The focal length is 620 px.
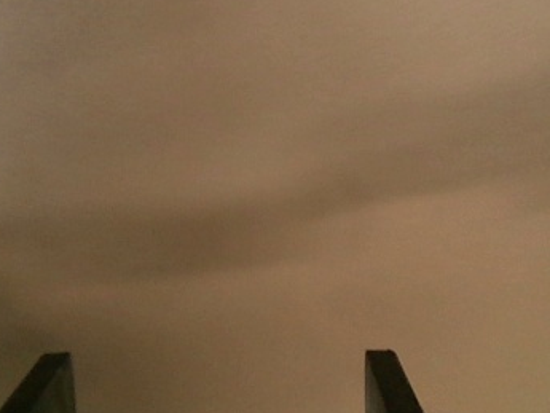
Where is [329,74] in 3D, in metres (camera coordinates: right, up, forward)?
(0.019, 0.047, 0.214)

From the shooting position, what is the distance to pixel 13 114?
22.3 cm

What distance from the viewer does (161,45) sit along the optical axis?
209 millimetres

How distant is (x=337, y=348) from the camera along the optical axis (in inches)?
11.00

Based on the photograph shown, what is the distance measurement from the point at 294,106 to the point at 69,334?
14.7 cm

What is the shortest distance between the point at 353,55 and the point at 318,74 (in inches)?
0.55

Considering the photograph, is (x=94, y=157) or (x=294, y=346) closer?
(x=94, y=157)

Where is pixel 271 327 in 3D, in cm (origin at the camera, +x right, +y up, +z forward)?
(-0.2, -5.2, 27.4)

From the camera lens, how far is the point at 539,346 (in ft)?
0.908

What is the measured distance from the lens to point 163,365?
0.940ft

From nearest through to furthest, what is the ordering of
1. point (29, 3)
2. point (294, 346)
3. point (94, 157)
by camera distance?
point (29, 3)
point (94, 157)
point (294, 346)

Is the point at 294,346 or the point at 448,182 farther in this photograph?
the point at 294,346

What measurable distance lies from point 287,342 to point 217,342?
0.031 meters

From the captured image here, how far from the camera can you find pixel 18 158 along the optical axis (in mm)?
233

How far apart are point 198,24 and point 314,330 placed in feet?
0.463

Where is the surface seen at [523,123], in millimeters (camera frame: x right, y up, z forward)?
(90, 30, 223)

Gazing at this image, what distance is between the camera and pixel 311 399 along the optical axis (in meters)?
0.296

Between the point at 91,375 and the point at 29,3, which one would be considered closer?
the point at 29,3

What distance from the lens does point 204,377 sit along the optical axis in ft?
0.950

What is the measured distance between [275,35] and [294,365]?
151mm

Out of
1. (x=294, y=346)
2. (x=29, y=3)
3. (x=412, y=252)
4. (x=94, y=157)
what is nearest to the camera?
(x=29, y=3)

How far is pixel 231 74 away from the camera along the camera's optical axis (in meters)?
0.215

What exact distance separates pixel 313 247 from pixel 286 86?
0.070 meters
